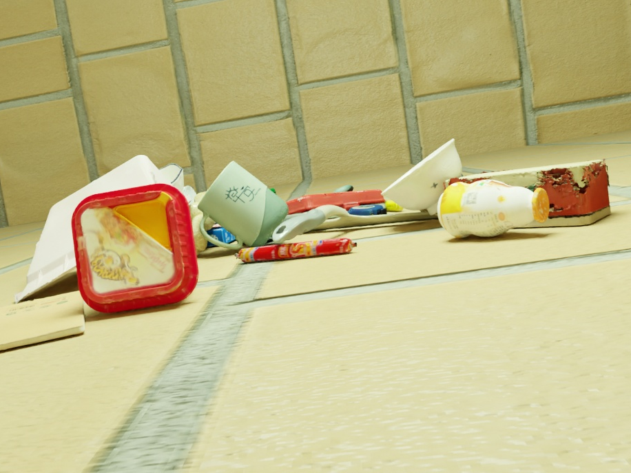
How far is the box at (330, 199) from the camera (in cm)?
104.1
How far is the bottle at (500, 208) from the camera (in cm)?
67.9
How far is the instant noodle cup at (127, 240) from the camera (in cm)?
64.6
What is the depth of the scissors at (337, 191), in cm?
116.2
